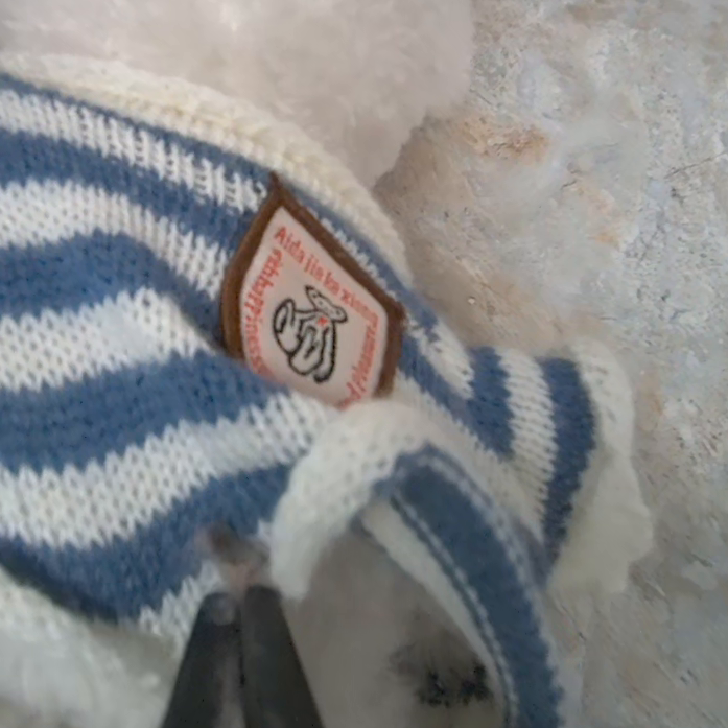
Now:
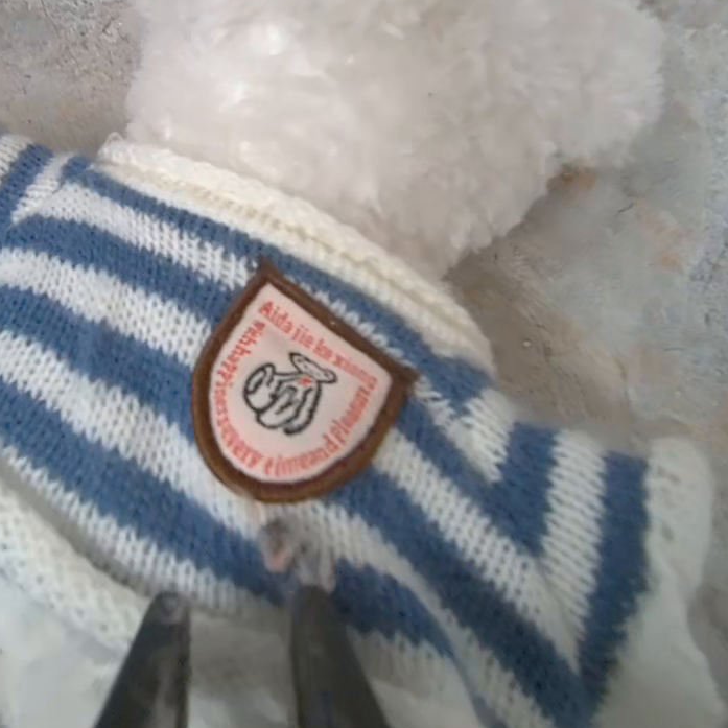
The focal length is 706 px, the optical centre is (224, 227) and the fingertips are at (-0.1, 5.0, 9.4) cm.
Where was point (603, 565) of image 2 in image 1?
[558, 453]
